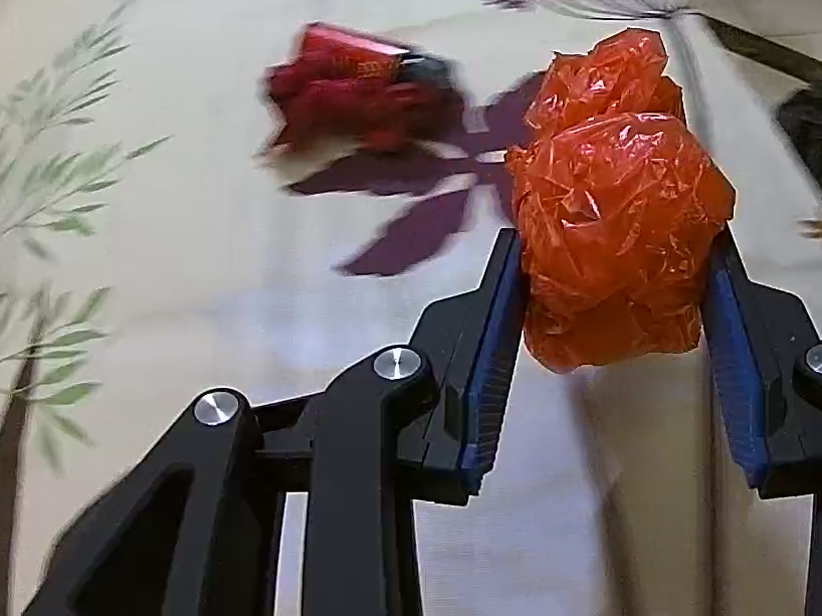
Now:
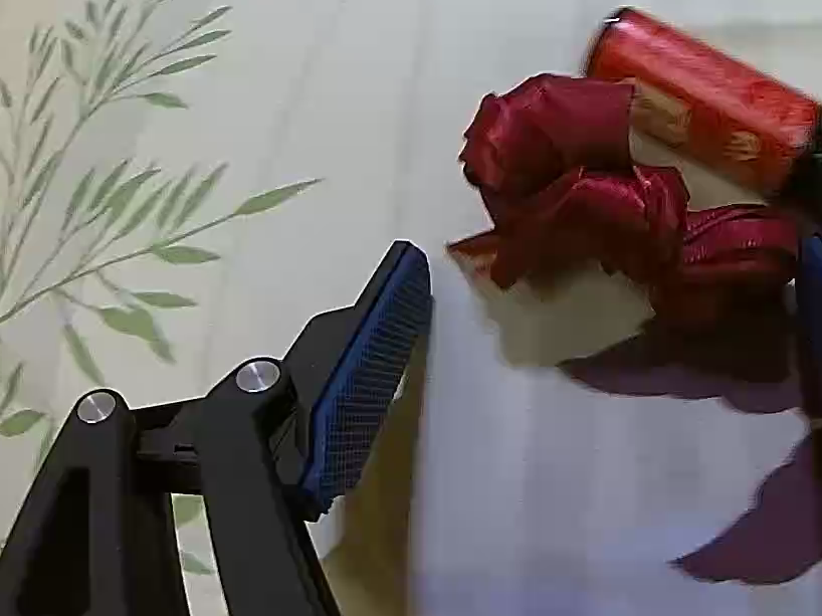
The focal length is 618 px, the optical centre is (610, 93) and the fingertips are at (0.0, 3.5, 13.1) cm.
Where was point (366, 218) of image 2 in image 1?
[197, 152]
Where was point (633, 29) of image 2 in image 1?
[319, 31]
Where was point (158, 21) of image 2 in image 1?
[70, 84]
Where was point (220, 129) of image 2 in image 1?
[115, 127]
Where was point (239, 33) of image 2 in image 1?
[123, 81]
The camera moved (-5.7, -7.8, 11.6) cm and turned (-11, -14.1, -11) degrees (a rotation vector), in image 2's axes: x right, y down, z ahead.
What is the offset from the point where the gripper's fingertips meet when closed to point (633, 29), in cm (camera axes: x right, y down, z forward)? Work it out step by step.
Same point in image 1: (319, 31)
Lens distortion: too large to triangulate
Depth ≈ 13.6 cm
Right of the camera = (x − centre x) × depth / focal length = (633 − 610) × 13.6 / 618 = 0.5 cm
Down from the camera = (y − centre y) × depth / focal length = (29 − 93) × 13.6 / 618 = -1.4 cm
Offset = (right, down, depth) − fingertips = (0.5, -1.4, 13.6) − (0.0, 3.5, 13.1) = (0.5, -4.9, 0.5) cm
Between the fingers? no
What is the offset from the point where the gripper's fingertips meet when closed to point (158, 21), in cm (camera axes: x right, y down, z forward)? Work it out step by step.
Same point in image 1: (70, 84)
Lens distortion: too large to triangulate
Depth ≈ 16.4 cm
Right of the camera ≈ -15.0 cm
Down from the camera ≈ -2.4 cm
Offset = (right, down, depth) − fingertips = (-15.0, -2.4, 16.4) − (0.0, 3.5, 13.1) = (-15.0, -5.9, 3.3) cm
Between the fingers? no
